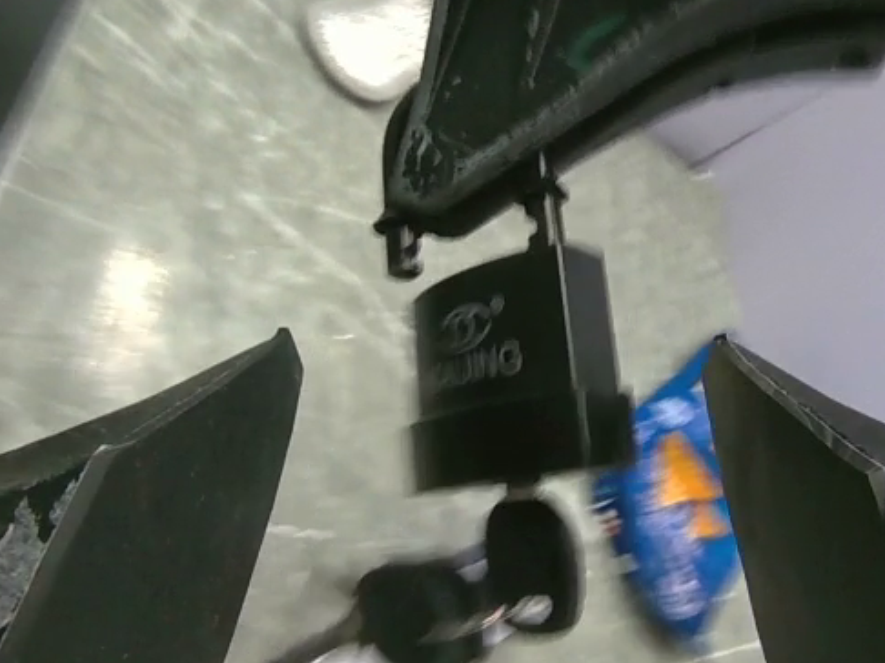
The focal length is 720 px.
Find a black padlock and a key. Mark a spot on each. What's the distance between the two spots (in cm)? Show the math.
Black padlock: pixel (521, 401), depth ≈ 14.2 cm
Key: pixel (534, 552), depth ≈ 14.3 cm
Gap across the image ≈ 3.1 cm
Depth gap = 14.3 - 14.2 = 0.1 cm
Straight-line distance = √(gap across the image² + depth gap²) = √(3.1² + 0.1²) = 3.1 cm
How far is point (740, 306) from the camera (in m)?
0.865
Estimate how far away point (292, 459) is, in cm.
41.4
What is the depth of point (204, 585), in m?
0.108
